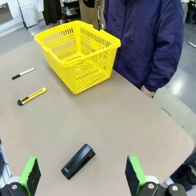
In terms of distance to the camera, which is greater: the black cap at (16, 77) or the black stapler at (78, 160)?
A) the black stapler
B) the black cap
B

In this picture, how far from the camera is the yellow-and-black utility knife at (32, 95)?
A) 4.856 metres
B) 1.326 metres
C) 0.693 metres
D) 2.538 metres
C

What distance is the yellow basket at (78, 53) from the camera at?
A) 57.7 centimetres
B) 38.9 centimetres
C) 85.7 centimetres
C

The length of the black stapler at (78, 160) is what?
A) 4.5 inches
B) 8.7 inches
A

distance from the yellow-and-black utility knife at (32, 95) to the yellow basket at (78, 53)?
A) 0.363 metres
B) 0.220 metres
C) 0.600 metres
A

